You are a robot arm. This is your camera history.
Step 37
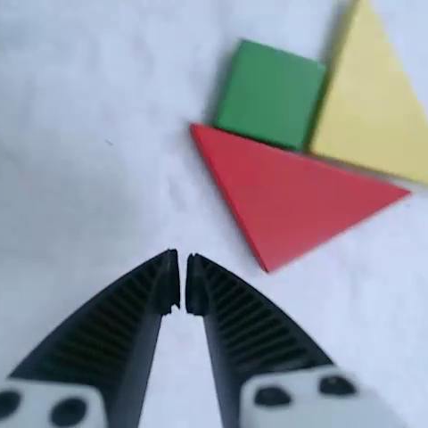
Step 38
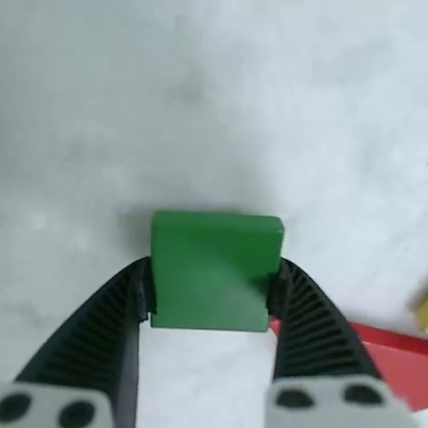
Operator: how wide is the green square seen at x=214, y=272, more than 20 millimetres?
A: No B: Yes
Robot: B
